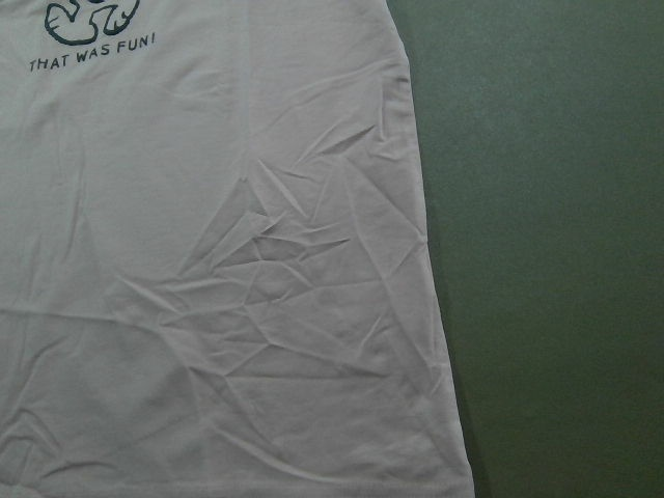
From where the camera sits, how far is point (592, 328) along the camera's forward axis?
0.249m

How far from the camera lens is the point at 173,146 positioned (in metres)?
0.328

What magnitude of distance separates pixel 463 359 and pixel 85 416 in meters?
0.224

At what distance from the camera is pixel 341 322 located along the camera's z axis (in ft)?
0.899

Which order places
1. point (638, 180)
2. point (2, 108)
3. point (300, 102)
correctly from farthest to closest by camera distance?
point (2, 108) → point (300, 102) → point (638, 180)

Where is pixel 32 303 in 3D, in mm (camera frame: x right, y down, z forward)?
(-198, 37, 315)

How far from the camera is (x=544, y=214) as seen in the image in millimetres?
270

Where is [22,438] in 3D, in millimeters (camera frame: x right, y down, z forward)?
(-188, 116, 289)

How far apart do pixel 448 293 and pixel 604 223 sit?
9.2 centimetres

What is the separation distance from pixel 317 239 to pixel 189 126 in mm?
126

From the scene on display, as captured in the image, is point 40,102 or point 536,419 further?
point 40,102

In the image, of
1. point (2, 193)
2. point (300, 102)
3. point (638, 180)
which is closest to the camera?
point (638, 180)

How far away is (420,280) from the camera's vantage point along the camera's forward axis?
0.883ft

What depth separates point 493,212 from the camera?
0.905 ft

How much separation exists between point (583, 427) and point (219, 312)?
0.206 metres

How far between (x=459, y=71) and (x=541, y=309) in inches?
6.14

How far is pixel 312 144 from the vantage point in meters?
0.308

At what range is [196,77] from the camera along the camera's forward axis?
0.339 m

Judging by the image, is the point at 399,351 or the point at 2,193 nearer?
the point at 399,351

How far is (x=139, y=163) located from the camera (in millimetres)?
330

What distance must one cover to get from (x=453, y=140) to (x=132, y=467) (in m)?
0.269

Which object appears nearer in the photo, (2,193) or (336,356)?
(336,356)

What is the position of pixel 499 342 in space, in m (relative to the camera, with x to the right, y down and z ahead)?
(0.089, 0.051, 0.256)
